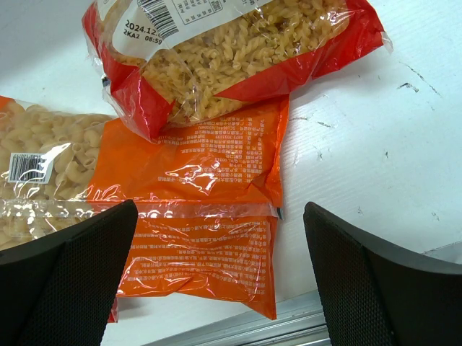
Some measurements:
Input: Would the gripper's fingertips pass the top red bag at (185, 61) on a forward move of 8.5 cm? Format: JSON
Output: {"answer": false}
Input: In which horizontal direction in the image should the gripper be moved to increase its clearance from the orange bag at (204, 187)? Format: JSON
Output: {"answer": "right"}
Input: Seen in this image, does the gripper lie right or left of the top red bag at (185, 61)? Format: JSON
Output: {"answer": "right"}
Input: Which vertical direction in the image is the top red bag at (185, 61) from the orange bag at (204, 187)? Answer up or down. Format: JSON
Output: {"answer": "up"}
